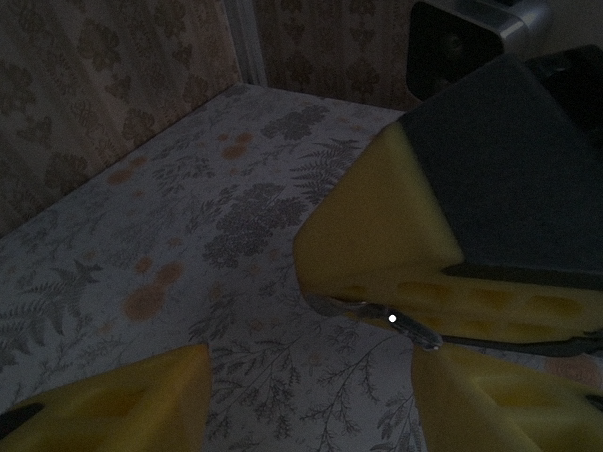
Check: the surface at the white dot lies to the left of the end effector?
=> No.
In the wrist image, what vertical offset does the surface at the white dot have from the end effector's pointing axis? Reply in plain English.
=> In the gripper's frame, the surface at the white dot sits relative to its pointing line, up or down, at 1.7 cm up.
